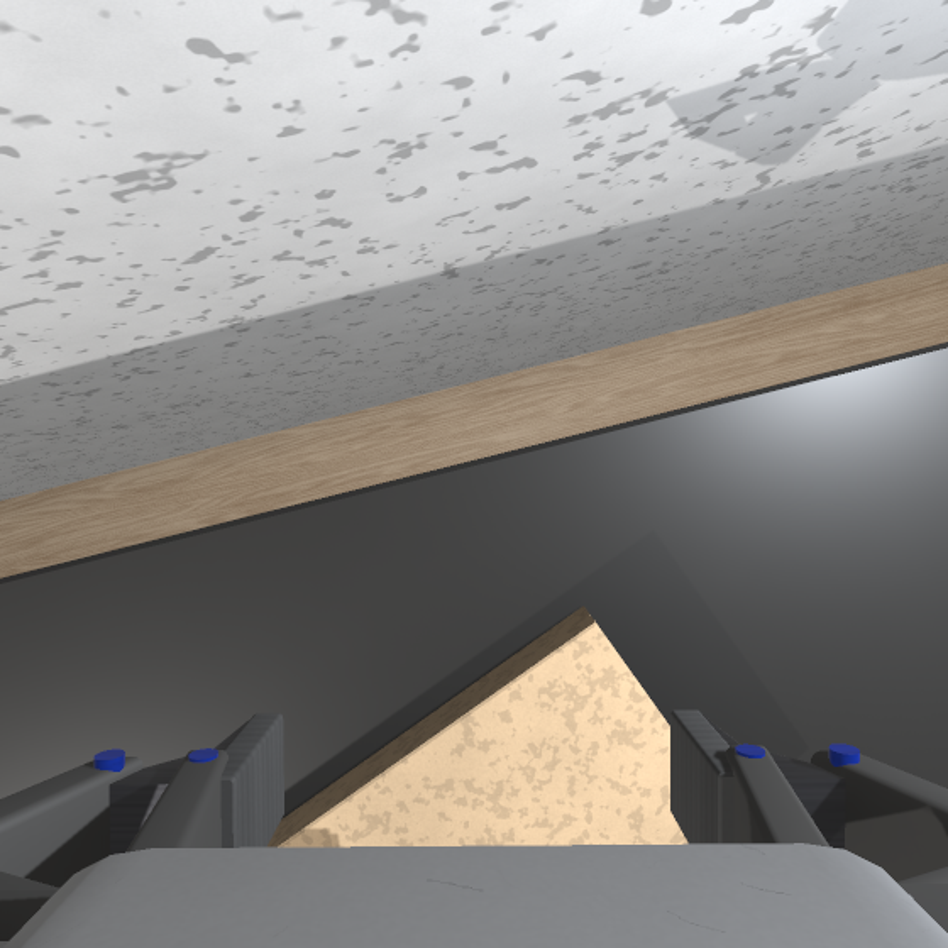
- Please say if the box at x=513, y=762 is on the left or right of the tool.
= right
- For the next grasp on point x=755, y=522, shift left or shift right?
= right
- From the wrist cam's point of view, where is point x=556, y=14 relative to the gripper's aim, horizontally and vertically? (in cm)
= right 1.9, then up 16.7
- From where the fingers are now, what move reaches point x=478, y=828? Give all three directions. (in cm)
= right 0.1, then down 5.3, then forward 7.9
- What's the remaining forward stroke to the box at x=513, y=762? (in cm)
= 7.9
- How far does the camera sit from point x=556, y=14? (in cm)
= 18.2
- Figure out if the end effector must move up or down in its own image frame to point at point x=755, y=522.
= up
